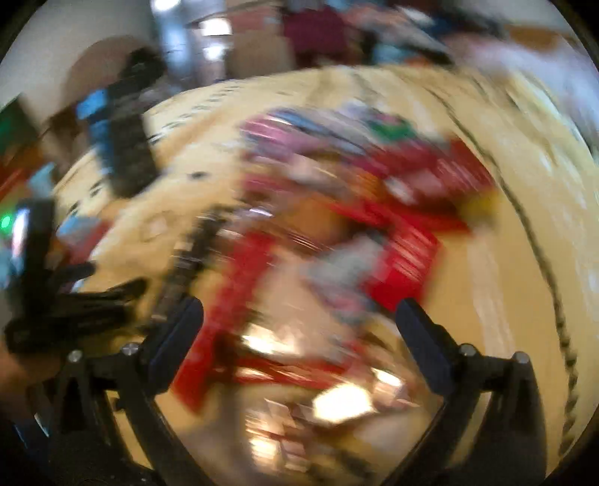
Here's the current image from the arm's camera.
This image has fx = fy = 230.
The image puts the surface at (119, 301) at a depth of 145 mm.
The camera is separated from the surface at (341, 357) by 122 mm.
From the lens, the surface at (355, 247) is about 163 mm away.
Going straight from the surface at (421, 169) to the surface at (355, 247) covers 108 mm.
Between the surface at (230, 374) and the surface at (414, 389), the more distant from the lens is the surface at (230, 374).
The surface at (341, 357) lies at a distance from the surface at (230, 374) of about 70 mm.
